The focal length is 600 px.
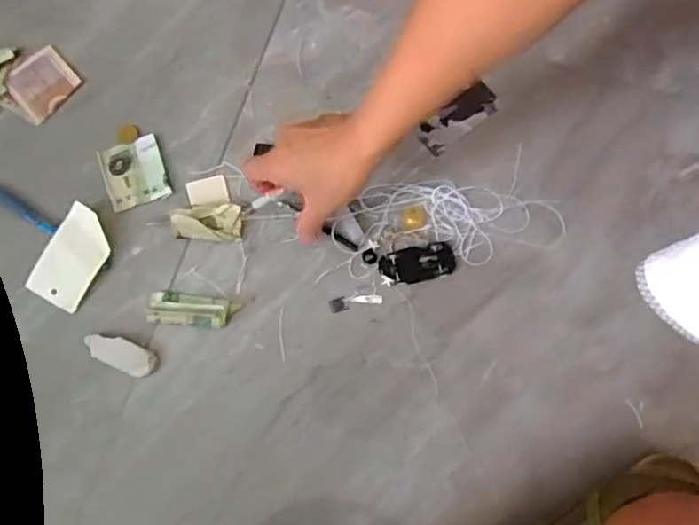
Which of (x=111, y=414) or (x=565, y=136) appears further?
(x=565, y=136)

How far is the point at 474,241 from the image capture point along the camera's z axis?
53.7 cm

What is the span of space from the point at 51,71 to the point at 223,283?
10.57 inches

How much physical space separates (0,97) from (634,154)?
23.60 inches

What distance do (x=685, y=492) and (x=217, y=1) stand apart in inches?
23.10

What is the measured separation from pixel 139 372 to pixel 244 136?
23.4cm

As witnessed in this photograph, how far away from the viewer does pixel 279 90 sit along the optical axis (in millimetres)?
576

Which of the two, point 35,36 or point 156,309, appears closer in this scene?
point 156,309

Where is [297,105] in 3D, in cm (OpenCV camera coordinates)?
(-4.9, -15.0, 57.1)

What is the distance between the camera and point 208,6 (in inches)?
23.50

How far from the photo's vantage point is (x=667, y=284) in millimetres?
297

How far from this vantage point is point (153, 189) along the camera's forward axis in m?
0.545

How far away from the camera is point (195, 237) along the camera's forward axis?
0.530 meters

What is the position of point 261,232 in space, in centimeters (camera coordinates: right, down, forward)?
(-7.9, -2.7, 53.6)

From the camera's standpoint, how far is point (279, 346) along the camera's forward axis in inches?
20.39

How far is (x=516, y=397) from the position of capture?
0.509 meters

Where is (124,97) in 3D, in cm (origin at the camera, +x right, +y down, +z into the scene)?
(-21.5, -15.7, 57.3)

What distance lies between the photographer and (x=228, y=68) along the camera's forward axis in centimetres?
58.2

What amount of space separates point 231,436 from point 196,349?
80 millimetres

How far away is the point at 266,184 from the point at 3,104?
0.283 metres
